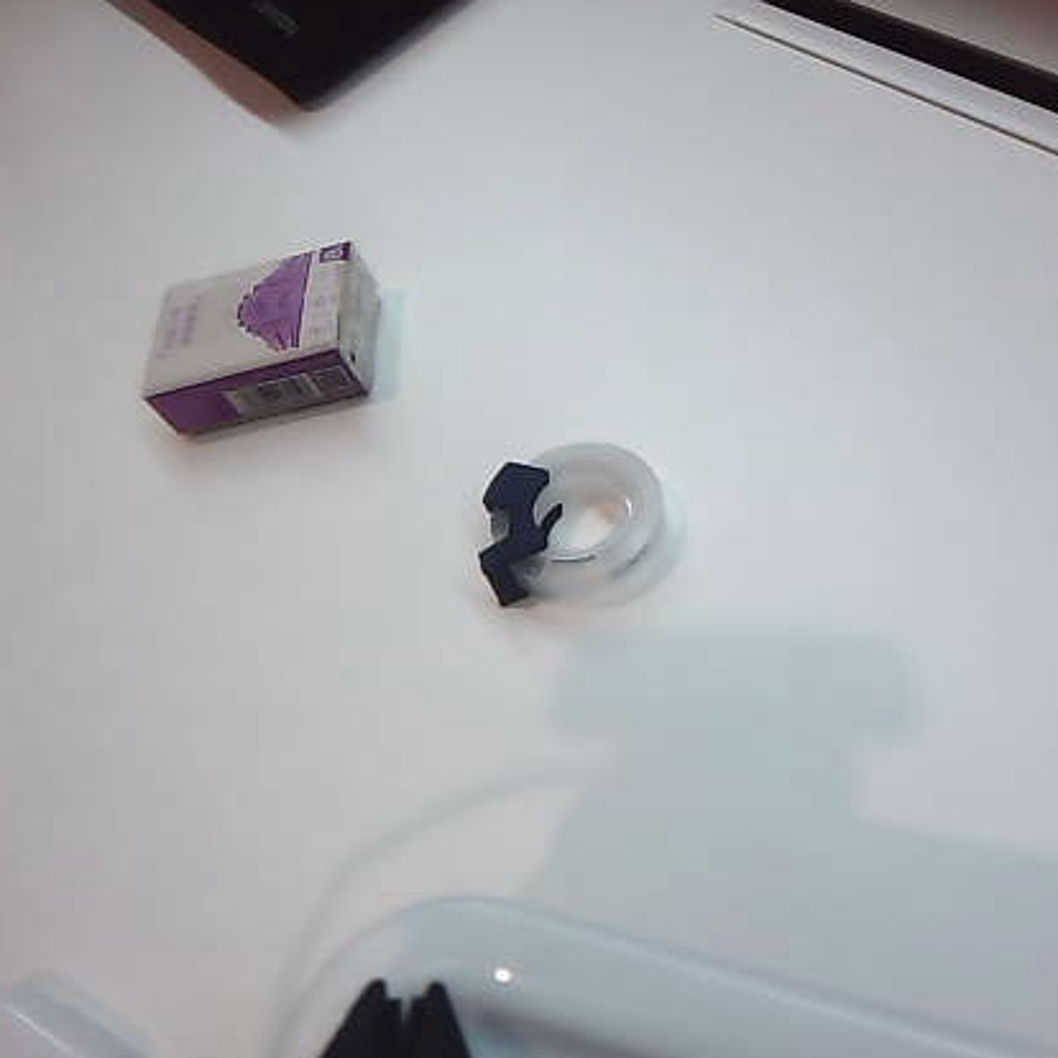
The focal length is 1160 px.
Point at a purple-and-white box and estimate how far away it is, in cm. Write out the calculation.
Location: (261, 341)
Edge pixels: (148, 365), (377, 313)
Size in the image = √((377 - 148)² + (365 - 313)²) = 235 px
True size ≈ 8.2 cm
Depth = focal length × true size / size in the image = 1160 × 8.2 / 235 = 40.5 cm
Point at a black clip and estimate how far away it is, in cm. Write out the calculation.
Location: (517, 484)
Edge pixels: (514, 602), (525, 465)
Size in the image = √((525 - 514)² + (602 - 465)²) = 137 px
True size ≈ 4.0 cm
Depth = focal length × true size / size in the image = 1160 × 4.0 / 137 = 33.9 cm
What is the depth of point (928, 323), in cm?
33.8
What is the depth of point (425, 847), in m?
0.296
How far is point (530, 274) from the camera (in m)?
0.409
